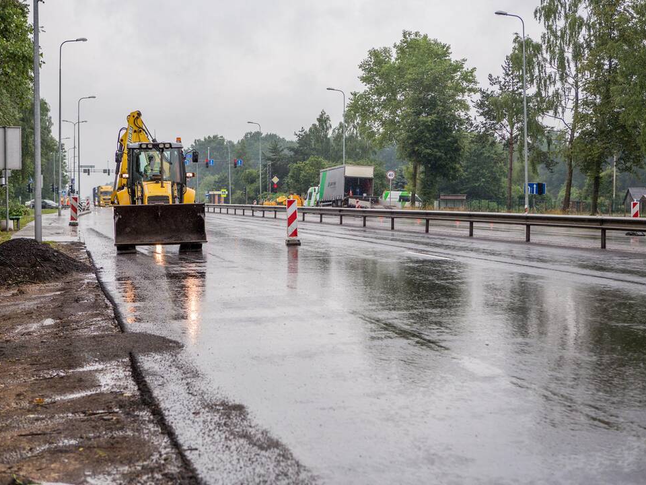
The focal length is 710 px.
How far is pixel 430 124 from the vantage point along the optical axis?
61.0 metres

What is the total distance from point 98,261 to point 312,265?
5.04 meters

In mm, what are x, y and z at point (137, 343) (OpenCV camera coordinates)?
(-1732, 940, 6593)

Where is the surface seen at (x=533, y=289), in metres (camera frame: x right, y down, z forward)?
(3.00, 0.67, 10.18)

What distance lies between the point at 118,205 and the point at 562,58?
48.5 m

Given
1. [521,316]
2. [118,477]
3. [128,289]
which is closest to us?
[118,477]

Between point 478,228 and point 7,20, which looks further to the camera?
point 478,228

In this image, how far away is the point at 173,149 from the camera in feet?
64.0

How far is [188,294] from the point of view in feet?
32.6

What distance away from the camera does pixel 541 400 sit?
4724mm

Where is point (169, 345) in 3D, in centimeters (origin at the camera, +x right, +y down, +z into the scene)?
(-141, 95, 651)

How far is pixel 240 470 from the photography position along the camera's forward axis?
11.6 feet

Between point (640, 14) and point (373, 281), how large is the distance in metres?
38.1

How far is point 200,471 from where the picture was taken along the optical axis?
11.5 feet

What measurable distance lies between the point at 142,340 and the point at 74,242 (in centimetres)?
1624

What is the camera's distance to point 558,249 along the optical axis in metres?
18.1

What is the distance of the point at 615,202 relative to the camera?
194 ft

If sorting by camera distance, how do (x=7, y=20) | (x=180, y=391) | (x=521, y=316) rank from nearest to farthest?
(x=180, y=391)
(x=521, y=316)
(x=7, y=20)

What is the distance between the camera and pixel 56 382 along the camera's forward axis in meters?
5.29

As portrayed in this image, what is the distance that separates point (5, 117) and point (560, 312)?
82.6 feet

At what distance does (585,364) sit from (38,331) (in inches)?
211

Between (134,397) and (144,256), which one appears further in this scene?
(144,256)

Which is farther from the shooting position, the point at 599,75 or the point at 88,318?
the point at 599,75
